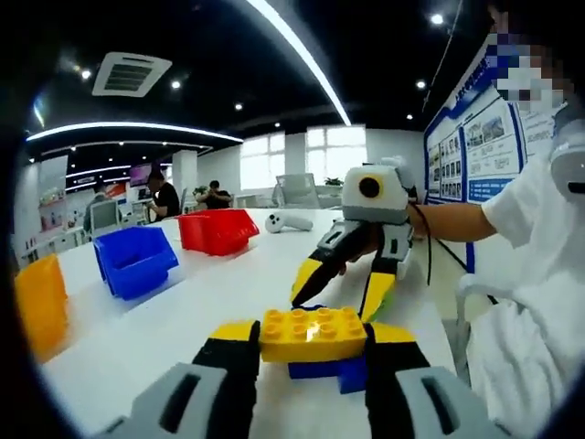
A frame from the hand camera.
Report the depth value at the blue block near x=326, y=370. 4.0 inches
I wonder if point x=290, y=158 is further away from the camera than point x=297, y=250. Yes
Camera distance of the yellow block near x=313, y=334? 4.0 inches
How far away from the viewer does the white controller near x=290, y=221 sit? 21.1 inches
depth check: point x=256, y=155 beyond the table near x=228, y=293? Yes
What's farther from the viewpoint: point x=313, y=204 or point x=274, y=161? Point x=274, y=161
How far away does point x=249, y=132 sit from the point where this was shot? 186.2 inches
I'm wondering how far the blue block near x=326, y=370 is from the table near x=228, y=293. 6.2 inches
